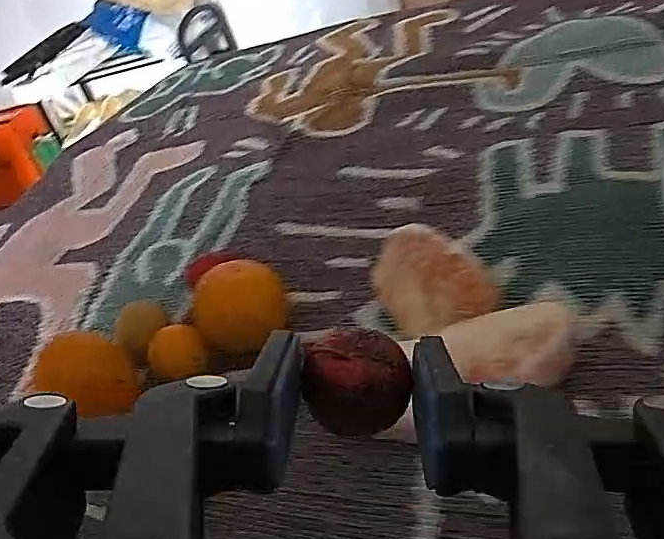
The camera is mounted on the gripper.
The direct distance between the surface at (x=239, y=191) and the surface at (x=14, y=322) works out to 14.0 cm.
The range from the camera to the surface at (x=14, y=322) is 36.7 cm.
Relative to the surface at (x=81, y=355), the surface at (x=239, y=191) is further back by 12.6 cm.
Seen from the camera, of the surface at (x=533, y=278) and the surface at (x=144, y=435) the further one is the surface at (x=533, y=278).
From the lens, the surface at (x=374, y=503) is about 21.4 cm away.
From the lens, the surface at (x=495, y=58) is about 41.2 cm away.
The surface at (x=144, y=435) and the surface at (x=495, y=58) sit about 37.4 cm from each other.
